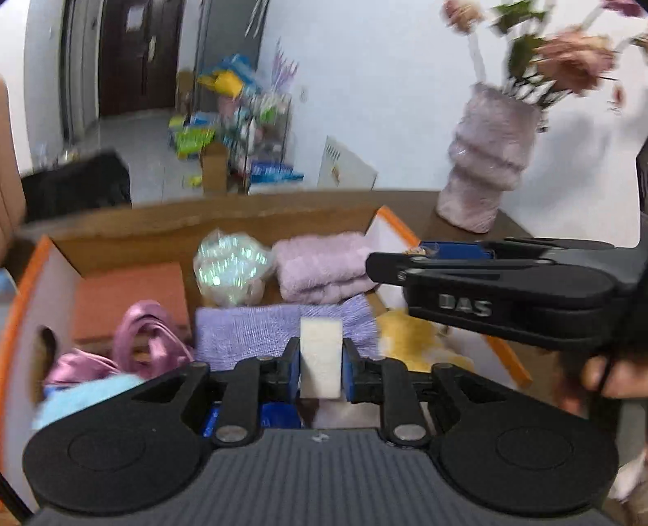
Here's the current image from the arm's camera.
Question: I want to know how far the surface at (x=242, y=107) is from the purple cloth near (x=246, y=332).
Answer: 1.977 meters

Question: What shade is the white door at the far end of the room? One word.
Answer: Brown

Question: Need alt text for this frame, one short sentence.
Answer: Black robotic grippers work around an open box of cloths and small items on a table.

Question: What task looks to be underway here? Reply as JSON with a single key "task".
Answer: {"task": "handling items in an open box with grippers"}

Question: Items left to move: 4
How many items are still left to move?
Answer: 4 items left

